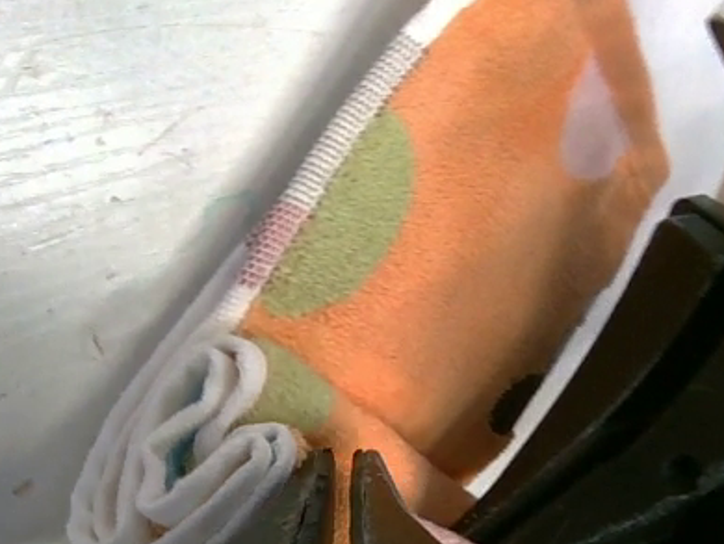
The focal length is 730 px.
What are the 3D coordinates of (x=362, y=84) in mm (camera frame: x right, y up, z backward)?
(0, 36, -145)

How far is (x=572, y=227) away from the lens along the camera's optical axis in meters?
0.200

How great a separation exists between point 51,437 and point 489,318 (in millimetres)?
111

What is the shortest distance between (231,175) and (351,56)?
3.7 cm

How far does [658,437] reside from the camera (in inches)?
6.07

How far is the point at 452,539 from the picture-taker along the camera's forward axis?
0.169 m

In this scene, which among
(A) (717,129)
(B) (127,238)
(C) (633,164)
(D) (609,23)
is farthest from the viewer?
(A) (717,129)

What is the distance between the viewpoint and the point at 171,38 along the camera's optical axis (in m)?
0.125

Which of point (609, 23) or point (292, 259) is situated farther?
point (609, 23)

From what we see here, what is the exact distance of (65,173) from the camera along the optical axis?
119mm

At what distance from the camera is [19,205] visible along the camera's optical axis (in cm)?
11.4

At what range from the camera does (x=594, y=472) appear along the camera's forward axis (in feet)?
0.526

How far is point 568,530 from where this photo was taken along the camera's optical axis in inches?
6.20

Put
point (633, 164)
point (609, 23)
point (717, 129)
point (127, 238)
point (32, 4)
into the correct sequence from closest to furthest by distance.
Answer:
point (32, 4) → point (127, 238) → point (609, 23) → point (633, 164) → point (717, 129)

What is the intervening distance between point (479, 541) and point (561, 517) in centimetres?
2.2

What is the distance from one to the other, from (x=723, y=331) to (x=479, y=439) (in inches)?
3.05

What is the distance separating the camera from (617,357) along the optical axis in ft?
0.552

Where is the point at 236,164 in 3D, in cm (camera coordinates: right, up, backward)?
(-2.4, 2.0, -14.2)

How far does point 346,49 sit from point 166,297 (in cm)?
6.3

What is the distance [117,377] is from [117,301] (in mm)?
16

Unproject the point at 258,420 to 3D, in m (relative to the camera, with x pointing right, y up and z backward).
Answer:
(-0.020, -0.029, -0.139)

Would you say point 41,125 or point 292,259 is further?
point 292,259

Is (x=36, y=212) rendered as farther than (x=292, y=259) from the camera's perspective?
No
